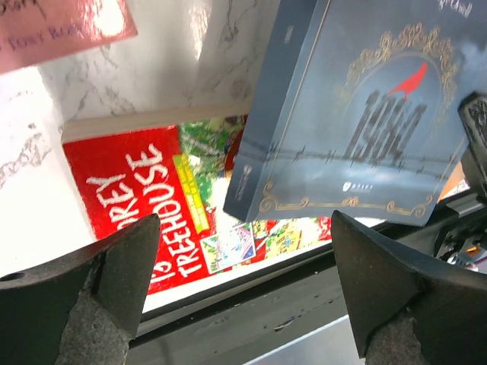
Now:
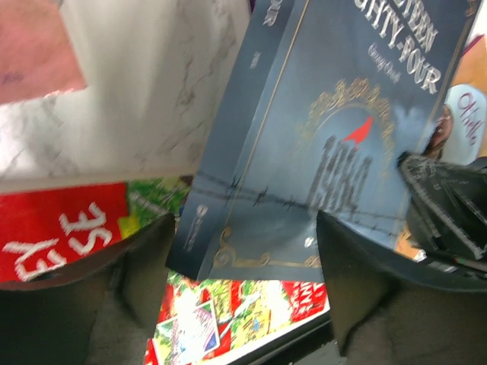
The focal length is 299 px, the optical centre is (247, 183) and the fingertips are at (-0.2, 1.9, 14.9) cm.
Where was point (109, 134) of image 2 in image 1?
[159, 75]
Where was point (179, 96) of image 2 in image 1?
[222, 32]
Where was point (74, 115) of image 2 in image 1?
[127, 59]
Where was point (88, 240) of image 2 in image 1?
[149, 174]
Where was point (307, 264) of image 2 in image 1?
[345, 203]
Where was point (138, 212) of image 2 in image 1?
[189, 150]
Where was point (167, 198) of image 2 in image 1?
[214, 138]
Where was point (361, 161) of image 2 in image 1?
[412, 110]
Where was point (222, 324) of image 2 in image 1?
[259, 239]
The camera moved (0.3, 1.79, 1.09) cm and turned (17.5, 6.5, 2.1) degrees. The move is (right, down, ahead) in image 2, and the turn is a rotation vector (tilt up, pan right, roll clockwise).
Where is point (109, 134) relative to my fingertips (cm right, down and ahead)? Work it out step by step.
Match in image 1: (159, 75)
Lens distortion: small
With the camera's turn undone = (159, 75) rotated by (-17.5, -6.5, -2.1) degrees = (125, 172)
Disparity in y = 172 - 134 = 38 px
Pixels from centre = 172 - 183 = -11 px
Depth = (focal length · move down - pixels from centre · move ahead) / disparity = (299 · 1.79 - (-11) · 1.09) / 38 = (535.21 - (-11.99)) / 38 = 547.2 / 38 = 14.4 cm
Right of the camera = (x - centre x) · depth / focal length = (109 - 247) · 14.4 / 299 = -6.6 cm
Down from the camera = (y - centre y) · depth / focal length = (134 - 183) · 14.4 / 299 = -2.4 cm
Offset = (right, down, depth) - fingertips = (-6.6, -2.4, 14.4) - (-0.2, 1.9, 14.9) = (-6.4, -4.3, -0.5) cm
Would closing now pinch that exact spot? no
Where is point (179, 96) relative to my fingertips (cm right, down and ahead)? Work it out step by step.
Match in image 1: (222, 32)
Lens distortion: small
With the camera's turn undone = (222, 32) rotated by (-17.5, -6.5, -2.1) degrees = (188, 134)
Disparity in y = 134 - 96 = 38 px
Pixels from centre = 134 - 183 = -49 px
Depth = (focal length · move down - pixels from centre · move ahead) / disparity = (299 · 1.79 - (-49) · 1.09) / 38 = (535.21 - (-53.41)) / 38 = 588.62 / 38 = 15.5 cm
Right of the camera = (x - centre x) · depth / focal length = (179 - 247) · 15.5 / 299 = -3.5 cm
Down from the camera = (y - centre y) · depth / focal length = (96 - 183) · 15.5 / 299 = -4.5 cm
Offset = (right, down, depth) - fingertips = (-3.5, -4.5, 15.5) - (-0.2, 1.9, 14.9) = (-3.3, -6.4, 0.6) cm
Would closing now pinch that exact spot? no
